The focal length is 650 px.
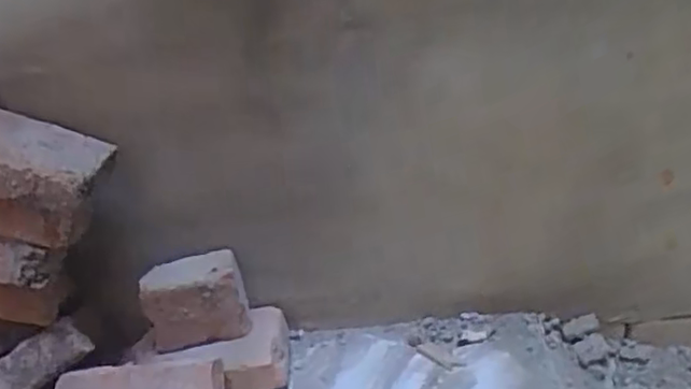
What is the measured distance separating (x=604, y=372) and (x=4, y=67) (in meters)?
0.741

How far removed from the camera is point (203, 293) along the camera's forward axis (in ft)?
2.317

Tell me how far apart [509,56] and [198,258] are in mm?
399

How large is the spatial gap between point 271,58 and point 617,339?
0.533 meters

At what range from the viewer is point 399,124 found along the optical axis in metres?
0.667

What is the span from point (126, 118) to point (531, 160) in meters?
0.415

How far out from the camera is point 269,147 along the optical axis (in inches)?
27.28

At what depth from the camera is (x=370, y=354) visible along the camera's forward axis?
772 mm

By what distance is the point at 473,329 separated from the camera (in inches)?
30.75

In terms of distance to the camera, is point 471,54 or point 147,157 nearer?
point 471,54

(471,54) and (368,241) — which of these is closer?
(471,54)

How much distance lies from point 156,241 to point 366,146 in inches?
9.99

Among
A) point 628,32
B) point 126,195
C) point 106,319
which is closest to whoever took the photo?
point 628,32

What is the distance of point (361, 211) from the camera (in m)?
0.723

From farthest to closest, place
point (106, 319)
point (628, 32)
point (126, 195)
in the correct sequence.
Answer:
point (106, 319) > point (126, 195) > point (628, 32)

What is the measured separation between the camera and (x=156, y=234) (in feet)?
2.350

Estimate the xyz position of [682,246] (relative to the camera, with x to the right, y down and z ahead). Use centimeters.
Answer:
(37.9, 5.9, 73.5)

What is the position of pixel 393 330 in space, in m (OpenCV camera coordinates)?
(0.058, 0.165, 0.795)

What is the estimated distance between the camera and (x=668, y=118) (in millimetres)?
633

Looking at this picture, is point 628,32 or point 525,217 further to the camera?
point 525,217

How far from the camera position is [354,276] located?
0.759 m

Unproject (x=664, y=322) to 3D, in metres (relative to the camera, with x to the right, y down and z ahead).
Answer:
(0.387, 0.156, 0.793)

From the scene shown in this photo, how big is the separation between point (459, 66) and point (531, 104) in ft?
0.277
